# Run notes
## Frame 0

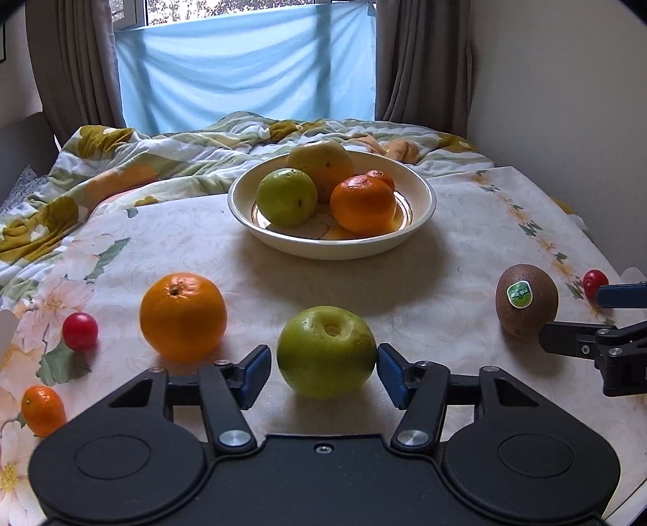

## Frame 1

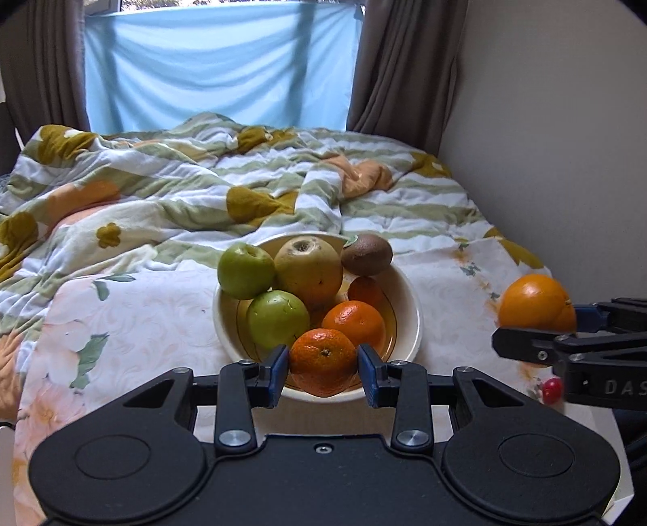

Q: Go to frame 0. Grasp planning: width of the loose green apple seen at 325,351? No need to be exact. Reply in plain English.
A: Maybe 46 mm.
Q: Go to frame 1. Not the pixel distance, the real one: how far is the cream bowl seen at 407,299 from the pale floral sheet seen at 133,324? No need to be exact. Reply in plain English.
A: Approximately 275 mm.
